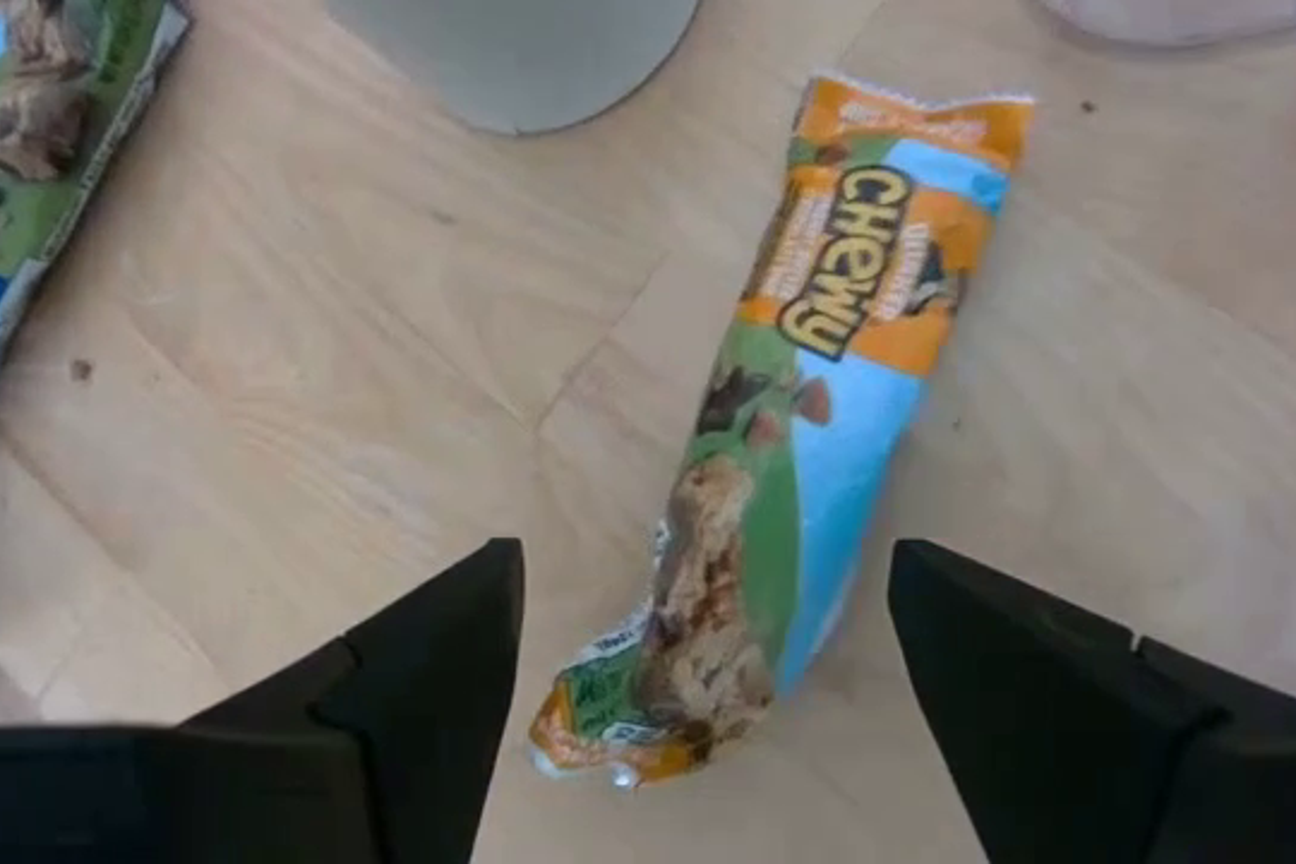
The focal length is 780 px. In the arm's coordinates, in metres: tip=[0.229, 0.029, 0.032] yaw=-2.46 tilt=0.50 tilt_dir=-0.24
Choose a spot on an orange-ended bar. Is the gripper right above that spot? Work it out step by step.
Orange-ended bar: pixel (795, 421)
Where the gripper would land: (732, 553)
Gap right in the image ~ 0.010 m
Gap up in the image ~ 0.022 m
Image right, in the arm's axes = (cos(yaw), sin(yaw)) = (cos(-2.46), sin(-2.46)) = (-0.777, -0.630)
Image up, in the arm's axes = (-sin(yaw), cos(yaw)) = (0.630, -0.777)
Move = gap right * image right + gap up * image up = 0.010 * (-0.777, -0.630) + 0.022 * (0.630, -0.777) = (0.006, -0.023) m
Target = tip + move = (0.229, 0.029) + (0.006, -0.023) = (0.235, 0.006) m
Length of the move = sqrt(0.006**2 + (-0.023)**2) = 0.024 m
Lined up (within 0.02 m)? 0.024 >= 0.02, so no
